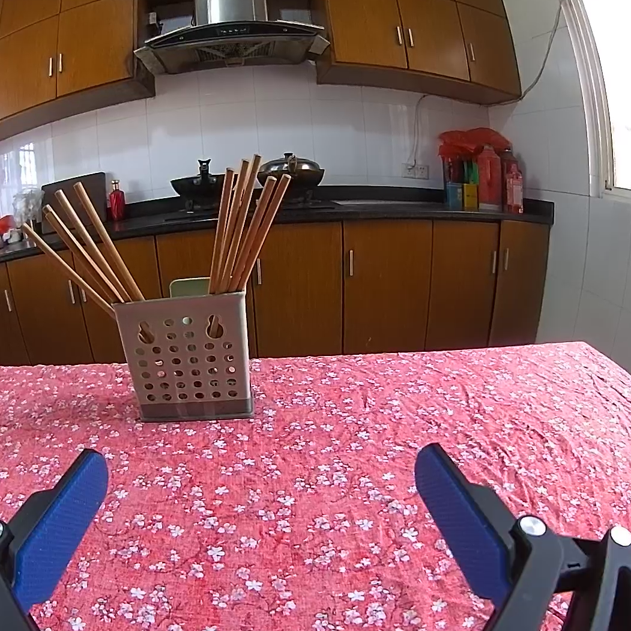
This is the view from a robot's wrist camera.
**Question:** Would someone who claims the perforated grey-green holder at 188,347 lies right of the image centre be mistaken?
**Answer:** Yes

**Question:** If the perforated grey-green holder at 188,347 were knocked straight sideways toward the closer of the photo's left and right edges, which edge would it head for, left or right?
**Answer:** Left

